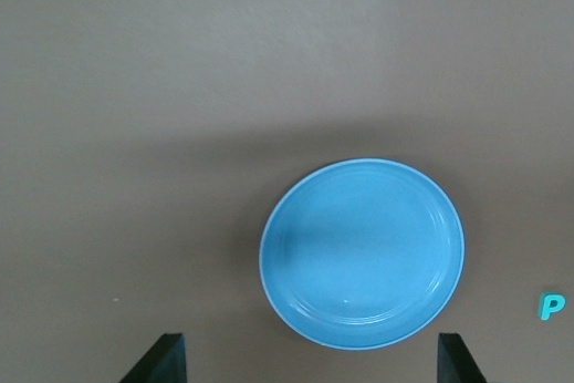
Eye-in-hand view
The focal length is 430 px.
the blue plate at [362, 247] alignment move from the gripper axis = Right: 0.032 metres / down: 0.026 metres.
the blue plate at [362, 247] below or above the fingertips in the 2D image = Above.
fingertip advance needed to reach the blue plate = 0.260 metres.
